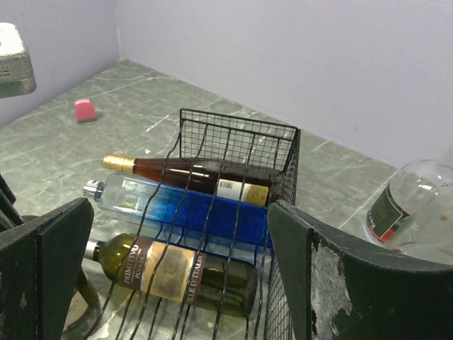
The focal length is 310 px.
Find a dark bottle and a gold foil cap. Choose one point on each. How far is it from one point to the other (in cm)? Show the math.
Dark bottle: at (262, 190), depth ≈ 49.4 cm
Gold foil cap: at (120, 163), depth ≈ 56.2 cm
Gap across the image ≈ 24.7 cm
Depth gap = 56.2 - 49.4 = 6.8 cm
Straight-line distance = sqrt(gap across the image^2 + depth gap^2) = sqrt(24.7^2 + 6.8^2) = 25.6 cm
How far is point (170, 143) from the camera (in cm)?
67.3
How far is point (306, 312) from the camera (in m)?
0.102
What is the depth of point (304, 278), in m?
0.104
